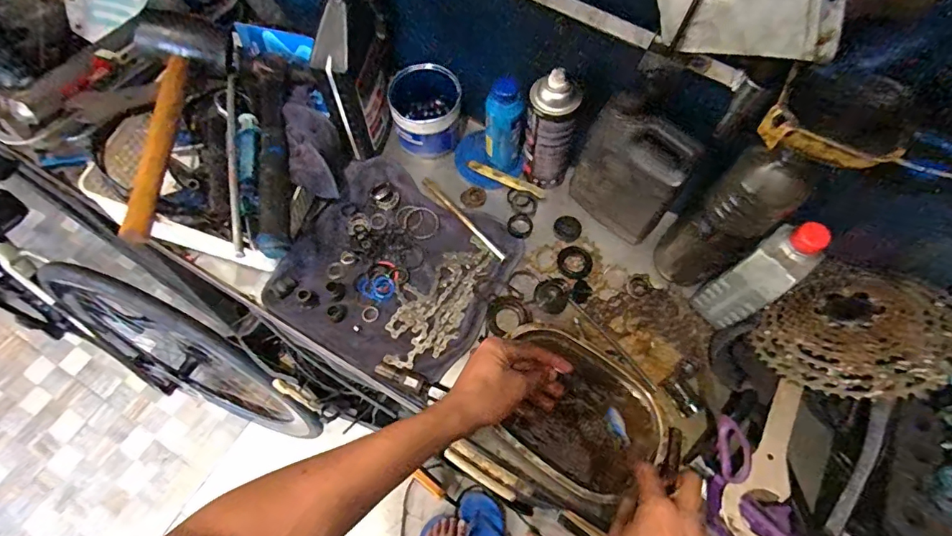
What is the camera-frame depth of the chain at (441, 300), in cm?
62.3
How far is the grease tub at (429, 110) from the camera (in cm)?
71.3
